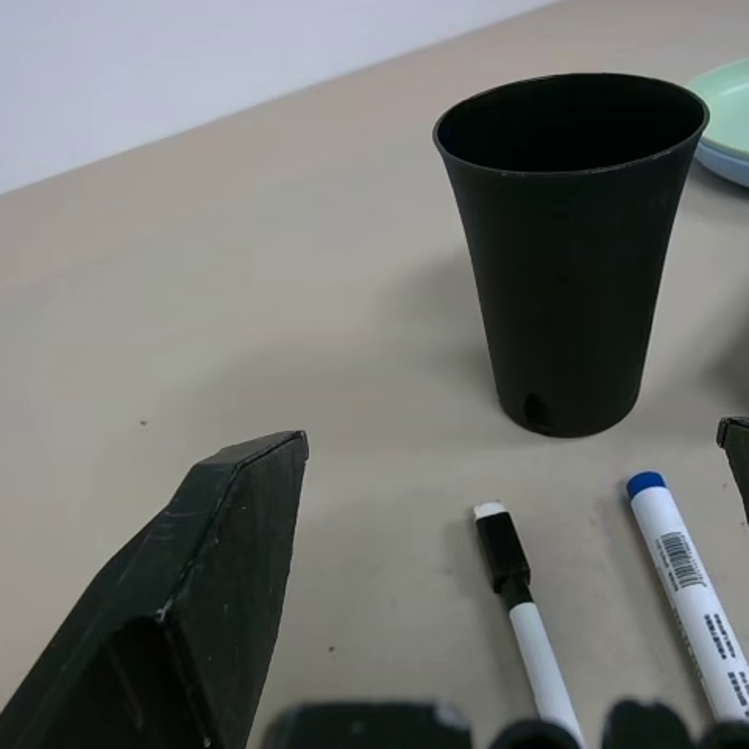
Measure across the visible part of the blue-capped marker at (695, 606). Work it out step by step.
Physical span ≈ 1.3 cm
Endpoints: (675, 616), (717, 597)
Span in the image = √((717 - 675)² + (616 - 597)²) = 46 px
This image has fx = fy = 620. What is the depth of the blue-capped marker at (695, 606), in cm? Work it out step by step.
Distance from the camera = focal length × physical span / span in the image = 620 × 1.3 / 46 = 17.5 cm
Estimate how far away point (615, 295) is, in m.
0.202
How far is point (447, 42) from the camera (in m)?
0.707
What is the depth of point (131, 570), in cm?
6.2
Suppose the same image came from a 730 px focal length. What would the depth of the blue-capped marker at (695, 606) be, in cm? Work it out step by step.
Distance from the camera = focal length × physical span / span in the image = 730 × 1.3 / 46 = 20.6 cm
